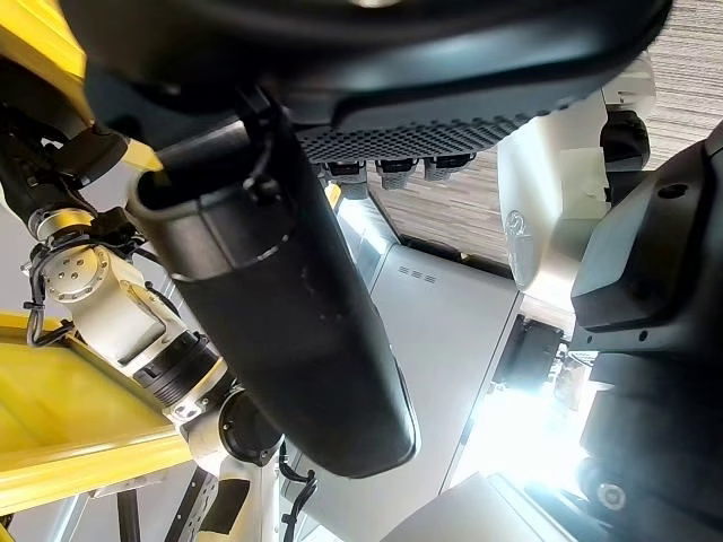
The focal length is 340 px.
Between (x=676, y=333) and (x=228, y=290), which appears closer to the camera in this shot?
(x=228, y=290)

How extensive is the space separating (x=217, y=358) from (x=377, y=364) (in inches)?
9.98

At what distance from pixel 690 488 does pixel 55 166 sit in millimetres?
496

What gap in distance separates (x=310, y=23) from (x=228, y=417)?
29.8cm

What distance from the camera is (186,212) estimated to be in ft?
0.18

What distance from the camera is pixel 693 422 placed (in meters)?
0.11

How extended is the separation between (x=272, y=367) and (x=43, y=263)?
337 mm

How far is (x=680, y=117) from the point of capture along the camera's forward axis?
2.049ft

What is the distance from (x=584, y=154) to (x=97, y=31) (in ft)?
0.78

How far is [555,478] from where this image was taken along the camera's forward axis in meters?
0.15

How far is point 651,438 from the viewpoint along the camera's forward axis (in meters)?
0.12

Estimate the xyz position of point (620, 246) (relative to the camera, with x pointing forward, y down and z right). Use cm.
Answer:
(14.4, -1.4, 10.6)

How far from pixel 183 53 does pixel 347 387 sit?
2.61 inches

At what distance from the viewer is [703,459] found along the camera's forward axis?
106 millimetres

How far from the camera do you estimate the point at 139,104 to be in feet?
0.16

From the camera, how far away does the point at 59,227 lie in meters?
0.31

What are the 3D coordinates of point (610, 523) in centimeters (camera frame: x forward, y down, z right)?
(12.6, 9.0, 9.0)

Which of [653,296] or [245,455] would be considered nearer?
[653,296]

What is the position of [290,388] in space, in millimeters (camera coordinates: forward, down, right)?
(76, 24, -16)

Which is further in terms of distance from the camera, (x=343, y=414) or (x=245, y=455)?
(x=245, y=455)

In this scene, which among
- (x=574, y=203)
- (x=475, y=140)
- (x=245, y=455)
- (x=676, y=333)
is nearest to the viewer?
(x=475, y=140)

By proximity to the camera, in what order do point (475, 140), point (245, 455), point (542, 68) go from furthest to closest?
point (245, 455) > point (475, 140) > point (542, 68)

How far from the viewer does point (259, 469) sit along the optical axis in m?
0.29
